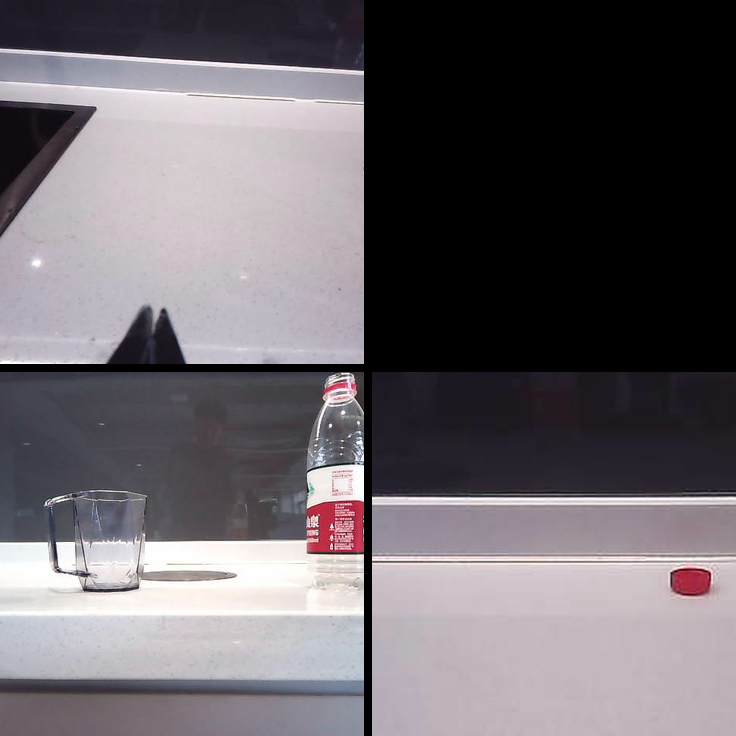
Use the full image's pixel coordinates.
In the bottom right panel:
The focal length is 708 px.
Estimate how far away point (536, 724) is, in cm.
38.4
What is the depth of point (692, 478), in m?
0.66
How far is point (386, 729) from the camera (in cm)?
38.1
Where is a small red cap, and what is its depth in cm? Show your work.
Location: (691, 583)
Endpoints: (671, 581), (711, 581)
Apparent size = 711 - 671 = 40 px
Physical size ~ 3.3 cm
Depth = focal length * physical size / apparent size = 708 * 3.3 / 40 = 58.4 cm
